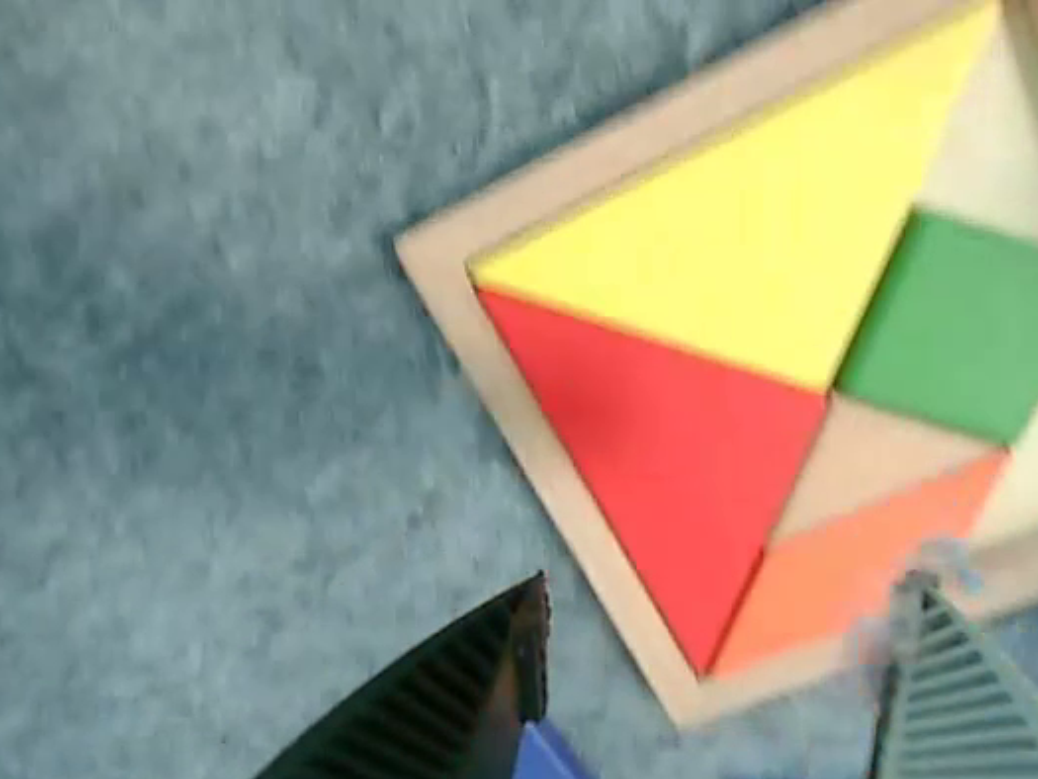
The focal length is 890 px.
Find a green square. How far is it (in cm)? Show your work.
Pixel: (975, 315)
Edge pixels: (930, 420), (1013, 240)
Size in the image = sqrt((1013 - 930)^2 + (420 - 240)^2) = 198 px
Physical size ≈ 3.3 cm
Depth = focal length * physical size / size in the image = 890 * 3.3 / 198 = 14.8 cm
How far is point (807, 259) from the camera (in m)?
0.15
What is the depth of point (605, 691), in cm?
20.5
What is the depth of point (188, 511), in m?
0.19
